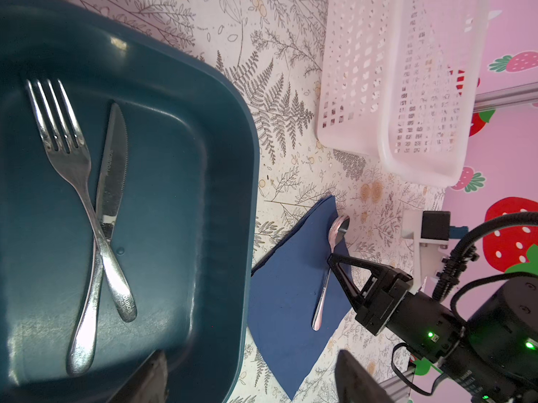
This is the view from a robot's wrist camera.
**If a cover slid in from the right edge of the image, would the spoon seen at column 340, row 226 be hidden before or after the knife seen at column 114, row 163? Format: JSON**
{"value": "before"}

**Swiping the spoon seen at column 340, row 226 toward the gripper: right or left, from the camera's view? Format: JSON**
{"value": "left"}

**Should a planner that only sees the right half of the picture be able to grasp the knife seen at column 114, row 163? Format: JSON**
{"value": "no"}

